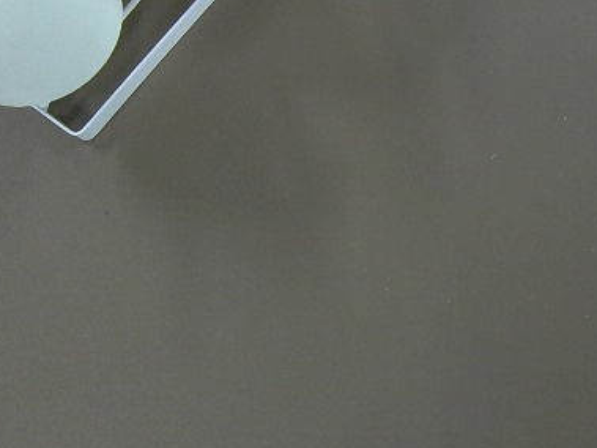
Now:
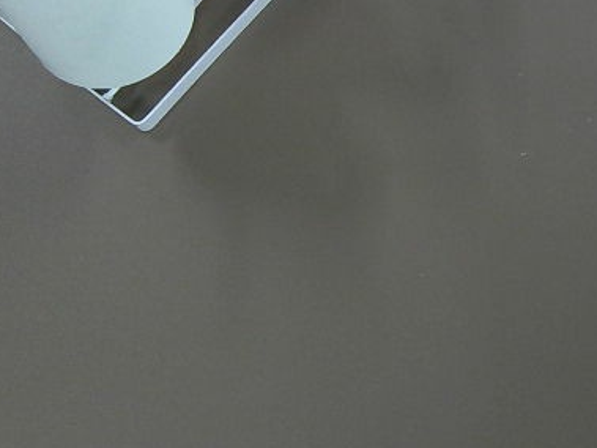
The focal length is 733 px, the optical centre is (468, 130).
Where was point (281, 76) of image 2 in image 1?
[231, 78]
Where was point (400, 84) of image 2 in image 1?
[361, 84]
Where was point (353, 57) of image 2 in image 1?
[310, 55]
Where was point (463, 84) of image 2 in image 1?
[430, 82]
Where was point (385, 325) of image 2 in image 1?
[347, 345]
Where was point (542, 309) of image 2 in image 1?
[515, 324]
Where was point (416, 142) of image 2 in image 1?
[379, 147]
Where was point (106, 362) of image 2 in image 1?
[50, 391]
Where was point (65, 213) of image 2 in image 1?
[1, 233]
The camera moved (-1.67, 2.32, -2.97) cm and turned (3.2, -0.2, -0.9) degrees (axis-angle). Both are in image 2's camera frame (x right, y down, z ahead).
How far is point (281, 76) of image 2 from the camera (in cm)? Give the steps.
Same point in image 1: (231, 78)
Lens distortion: small
Without the rotation = (231, 78) rotated by (-3.2, 0.2, 0.9) degrees = (235, 115)
Shift in x = 235 - 281 = -46 px
Pixels from centre = 235 - 468 = -233 px
Depth = (focal length × move right - pixels from centre × move ahead) / shift = (733 × (-1.67) - (-233) × (-2.97)) / (-46) = (-1224.11 - 692.01) / (-46) = -1916.12 / (-46) = 41.7 cm
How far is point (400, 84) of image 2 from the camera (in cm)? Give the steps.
Same point in image 1: (361, 84)
Lens distortion: small
Without the rotation = (361, 84) rotated by (-3.2, 0.2, 0.9) degrees = (364, 123)
Shift in y = 123 - 84 = 39 px
Pixels from centre = 123 - 130 = -7 px
Depth = (focal length × move down - pixels from centre × move ahead) / shift = (733 × 2.32 - (-7) × (-2.97)) / 39 = (1700.56 - 20.79) / 39 = 1679.77 / 39 = 43.1 cm
